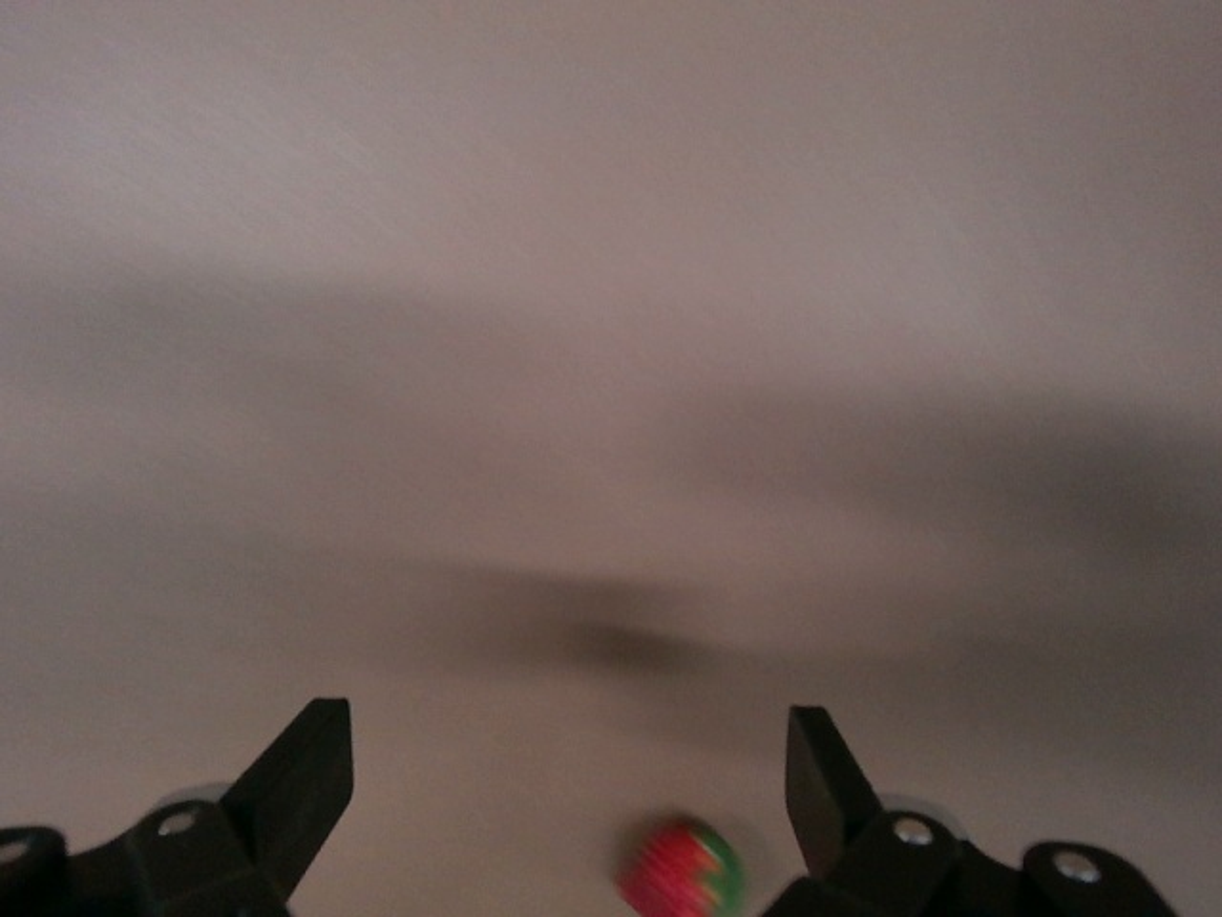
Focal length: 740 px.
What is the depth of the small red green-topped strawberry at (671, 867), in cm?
23.8
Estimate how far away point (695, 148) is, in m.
0.194
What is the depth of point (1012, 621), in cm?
22.1
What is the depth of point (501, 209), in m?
0.198
